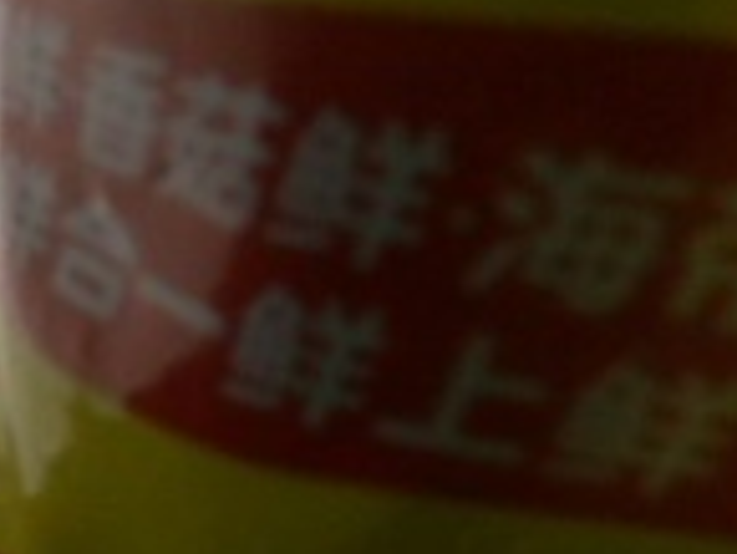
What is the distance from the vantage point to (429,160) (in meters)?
0.051

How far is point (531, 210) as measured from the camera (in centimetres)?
5.2

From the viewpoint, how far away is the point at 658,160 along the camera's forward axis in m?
0.051

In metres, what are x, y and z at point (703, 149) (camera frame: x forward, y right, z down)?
(0.051, 0.014, -0.006)

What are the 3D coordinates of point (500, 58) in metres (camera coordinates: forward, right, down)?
(0.050, 0.006, -0.010)

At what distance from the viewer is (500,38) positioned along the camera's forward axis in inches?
1.95

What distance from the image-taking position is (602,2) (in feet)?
0.160

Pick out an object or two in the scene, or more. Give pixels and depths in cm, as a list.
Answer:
- yellow packet (520, 109): 5.0 cm

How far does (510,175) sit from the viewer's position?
0.169 feet

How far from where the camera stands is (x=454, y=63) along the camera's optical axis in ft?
0.163

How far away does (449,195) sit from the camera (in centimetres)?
5.2
